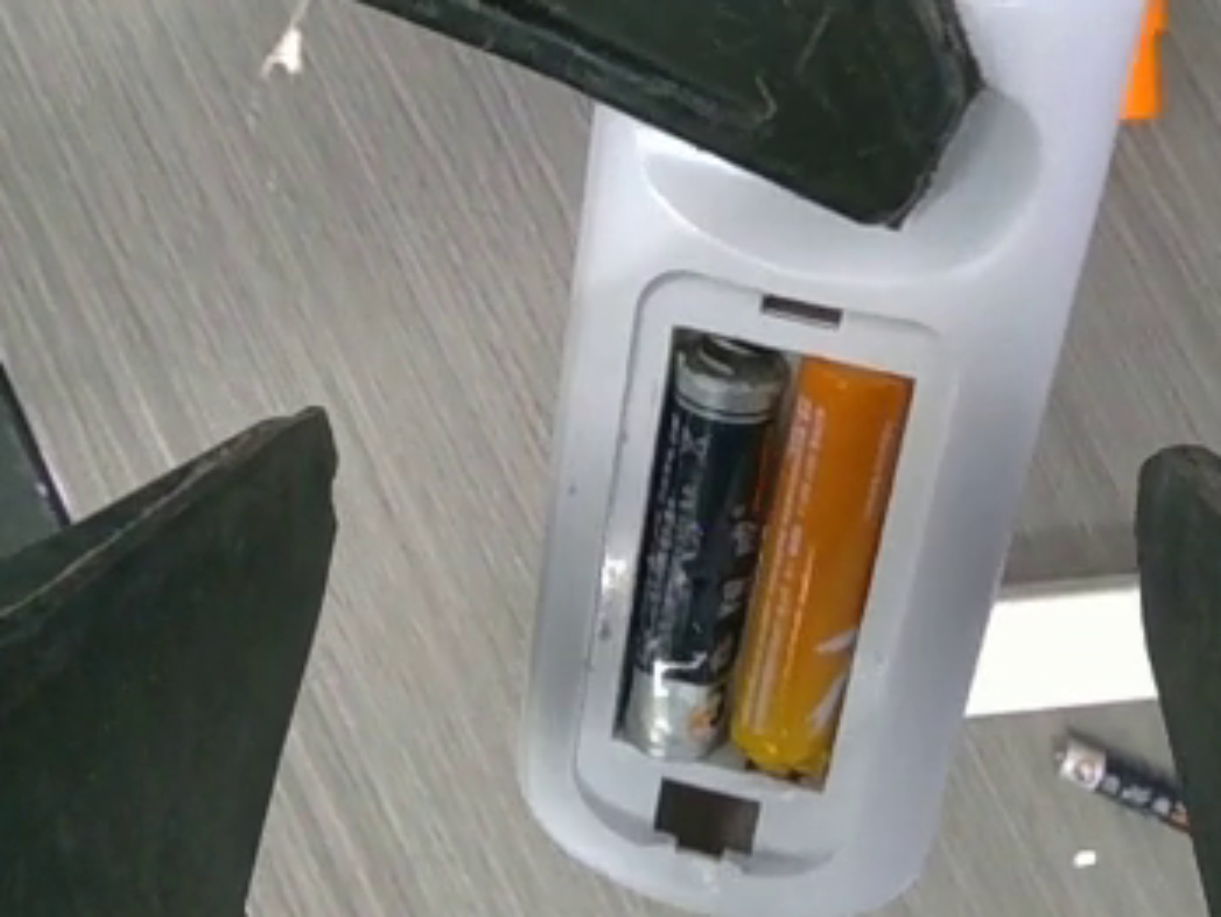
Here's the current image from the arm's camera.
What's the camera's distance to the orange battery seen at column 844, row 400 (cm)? 13.1 cm
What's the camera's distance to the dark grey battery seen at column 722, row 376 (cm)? 13.2 cm
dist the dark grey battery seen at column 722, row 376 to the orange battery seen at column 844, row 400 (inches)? 0.4 in
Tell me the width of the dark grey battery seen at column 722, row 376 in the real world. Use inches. 0.4 in
